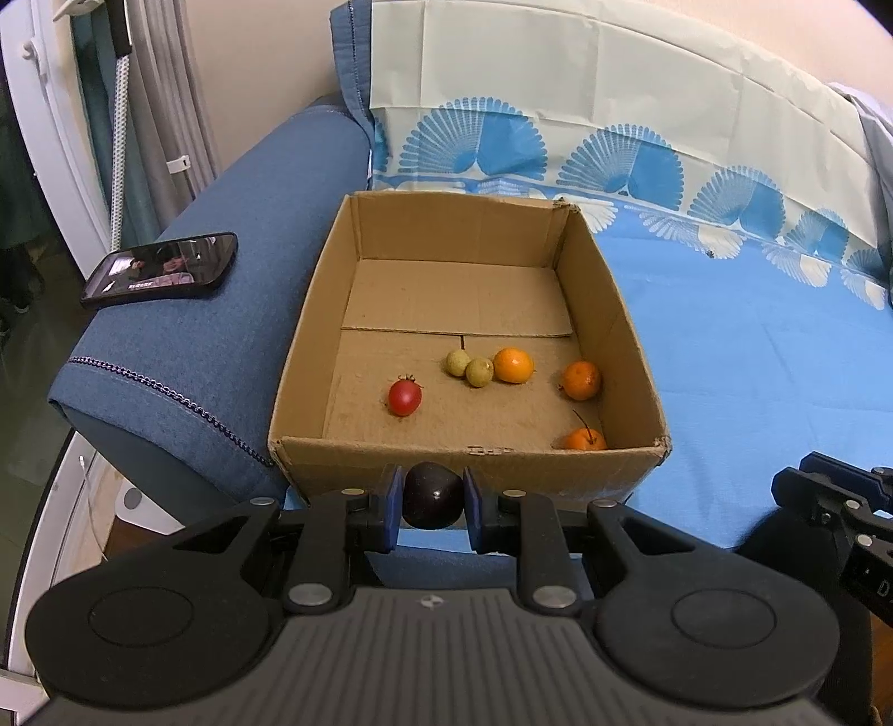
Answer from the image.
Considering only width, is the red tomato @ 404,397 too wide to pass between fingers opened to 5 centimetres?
No

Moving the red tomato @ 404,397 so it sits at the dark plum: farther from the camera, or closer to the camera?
Closer

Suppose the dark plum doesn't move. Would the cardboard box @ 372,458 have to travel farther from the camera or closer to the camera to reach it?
Closer

